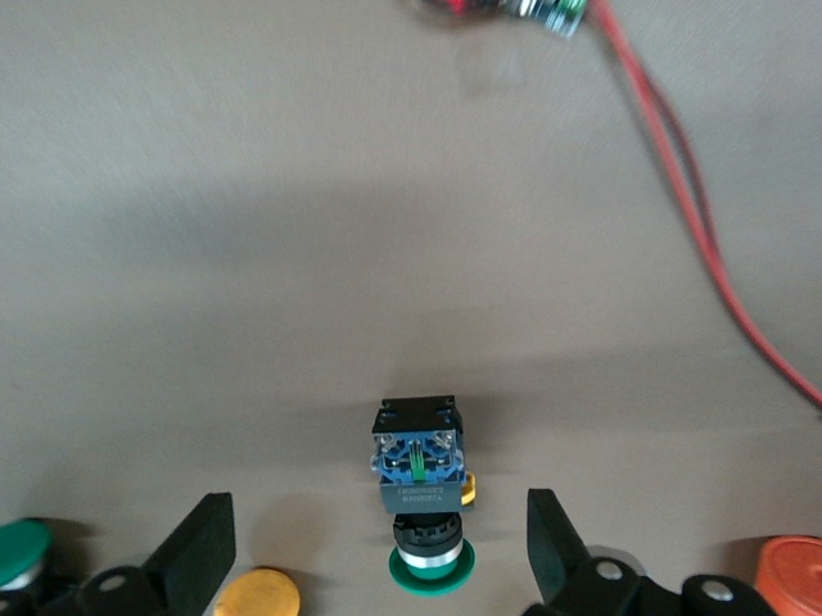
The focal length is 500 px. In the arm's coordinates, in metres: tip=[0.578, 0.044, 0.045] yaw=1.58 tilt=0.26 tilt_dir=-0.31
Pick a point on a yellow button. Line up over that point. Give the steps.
Yellow button: pixel (263, 590)
Where the gripper would land: (395, 444)
Error right in the image ≈ -0.069 m
Error up in the image ≈ -0.092 m
Image right, in the arm's axes = (cos(yaw), sin(yaw)) = (cos(1.58), sin(1.58)) = (-0.009, 1.000)
Image up, in the arm's axes = (-sin(yaw), cos(yaw)) = (-1.000, -0.009)
Move = error right * image right + error up * image up = -0.069 * (-0.009, 1.000) + (-0.092) * (-1.000, -0.009) = (0.093, -0.068) m
Goal = tip + move = (0.578, 0.044) + (0.093, -0.068) = (0.671, -0.024) m
Length of the move = sqrt(0.093^2 + (-0.068)^2) = 0.115 m
Lined up before moving (within 0.02 m)? 0.115 >= 0.02, so no
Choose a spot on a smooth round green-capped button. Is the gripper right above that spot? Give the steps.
Smooth round green-capped button: pixel (23, 538)
Where the gripper would land: (395, 444)
Error right in the image ≈ -0.187 m
Error up in the image ≈ -0.066 m
Image right, in the arm's axes = (cos(yaw), sin(yaw)) = (cos(1.58), sin(1.58)) = (-0.009, 1.000)
Image up, in the arm's axes = (-sin(yaw), cos(yaw)) = (-1.000, -0.009)
Move = error right * image right + error up * image up = -0.187 * (-0.009, 1.000) + (-0.066) * (-1.000, -0.009) = (0.068, -0.186) m
Goal = tip + move = (0.578, 0.044) + (0.068, -0.186) = (0.646, -0.142) m
Length of the move = sqrt(0.068^2 + (-0.186)^2) = 0.198 m
Lined up (within 0.02 m)? 0.198 >= 0.02, so no
